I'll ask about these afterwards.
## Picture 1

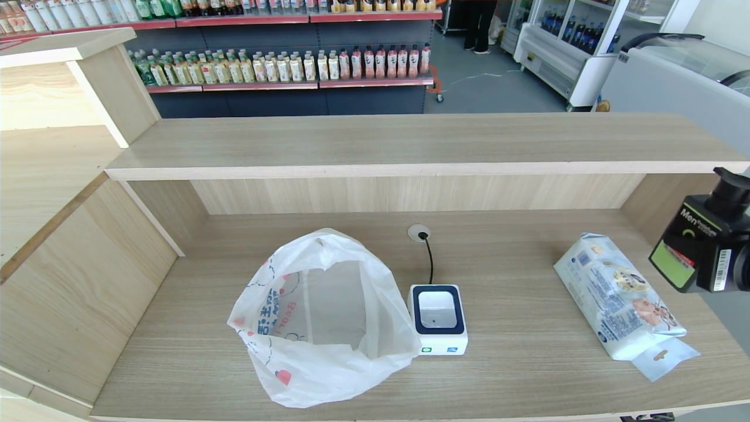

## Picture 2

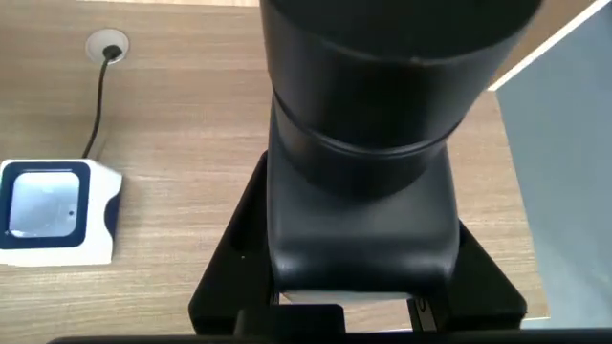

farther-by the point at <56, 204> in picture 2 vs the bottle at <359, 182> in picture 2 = 26 cm.
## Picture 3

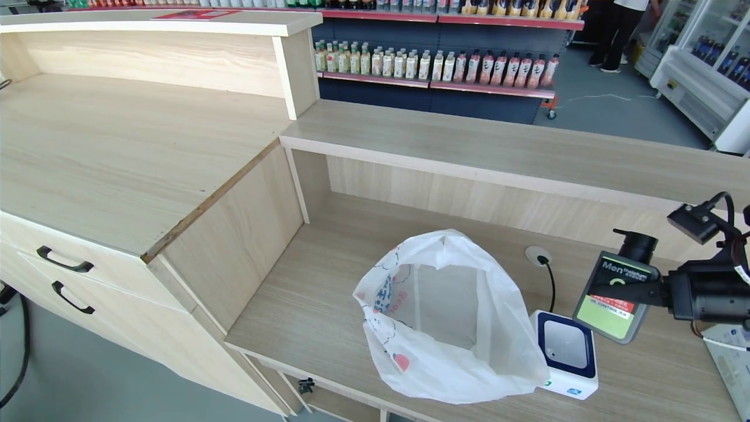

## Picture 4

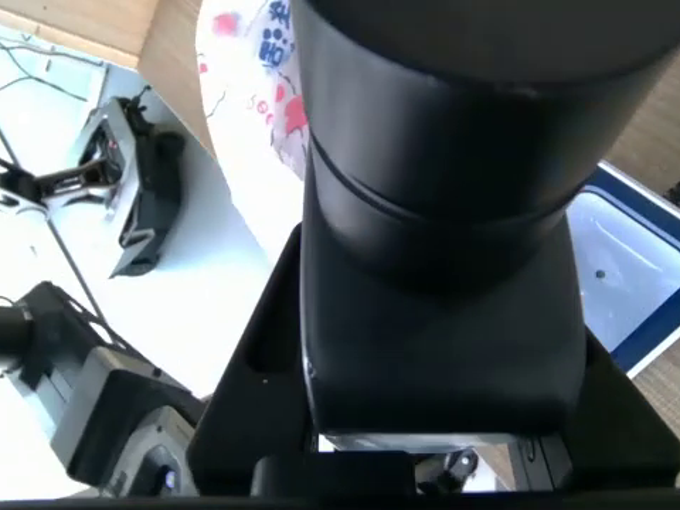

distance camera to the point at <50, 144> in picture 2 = 39 cm.
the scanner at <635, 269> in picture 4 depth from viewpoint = 21 cm.
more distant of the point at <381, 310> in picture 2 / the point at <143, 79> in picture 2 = The point at <143, 79> in picture 2.
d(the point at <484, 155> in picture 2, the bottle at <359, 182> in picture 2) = 49 cm.
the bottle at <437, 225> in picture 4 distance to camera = 5 cm.
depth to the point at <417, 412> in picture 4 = 7 cm.
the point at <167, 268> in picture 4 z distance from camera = 188 cm.
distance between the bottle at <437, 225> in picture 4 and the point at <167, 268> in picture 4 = 196 cm.
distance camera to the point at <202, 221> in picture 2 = 39 cm.
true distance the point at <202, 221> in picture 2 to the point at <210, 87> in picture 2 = 19 cm.
